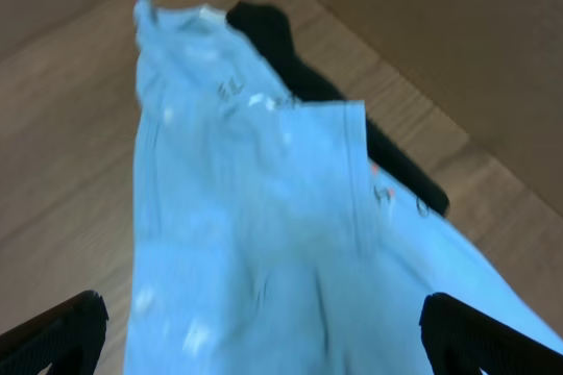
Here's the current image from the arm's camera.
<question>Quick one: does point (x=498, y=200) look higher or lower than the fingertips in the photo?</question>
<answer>higher</answer>
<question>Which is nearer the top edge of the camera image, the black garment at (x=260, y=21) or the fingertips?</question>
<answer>the black garment at (x=260, y=21)</answer>
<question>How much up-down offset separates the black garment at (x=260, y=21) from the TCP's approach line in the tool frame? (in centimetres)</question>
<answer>up by 8.2 cm</answer>
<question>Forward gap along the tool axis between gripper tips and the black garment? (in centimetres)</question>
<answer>33.6 cm</answer>
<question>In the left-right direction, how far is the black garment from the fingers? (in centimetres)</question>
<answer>left by 0.5 cm</answer>
